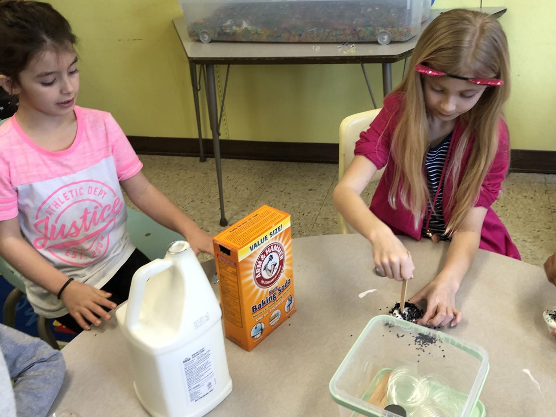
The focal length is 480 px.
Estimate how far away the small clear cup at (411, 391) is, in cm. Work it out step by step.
Edge pixels: (407, 367), (407, 410)
Actual span ≈ 5.5 cm
Span in pixels = 410 - 367 = 43 px
Depth = focal length · actual span / span in pixels = 480 · 5.5 / 43 = 61.4 cm
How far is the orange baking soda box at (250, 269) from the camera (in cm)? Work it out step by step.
Edge pixels: (250, 213), (258, 344)
Actual span ≈ 19.1 cm
Span in pixels = √((258 - 250)² + (344 - 213)²) = 131 px
Depth = focal length · actual span / span in pixels = 480 · 19.1 / 131 = 70.0 cm
